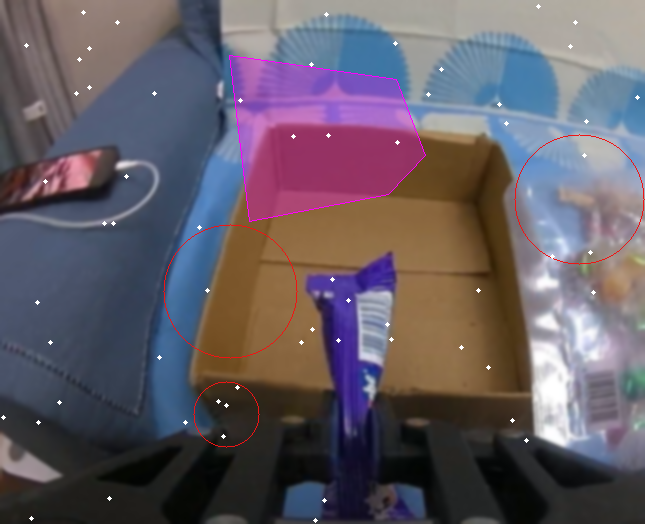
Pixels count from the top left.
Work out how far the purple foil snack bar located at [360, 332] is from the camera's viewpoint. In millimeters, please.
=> 155
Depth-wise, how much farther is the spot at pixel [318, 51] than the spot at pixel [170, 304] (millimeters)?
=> 211
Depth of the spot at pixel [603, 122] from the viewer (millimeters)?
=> 711
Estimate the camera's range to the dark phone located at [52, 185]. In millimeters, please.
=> 372
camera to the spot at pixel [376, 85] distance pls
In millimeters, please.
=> 721
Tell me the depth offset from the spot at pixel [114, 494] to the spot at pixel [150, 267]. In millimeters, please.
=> 372
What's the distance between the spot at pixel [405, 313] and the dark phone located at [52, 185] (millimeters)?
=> 386
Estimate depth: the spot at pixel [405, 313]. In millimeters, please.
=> 430
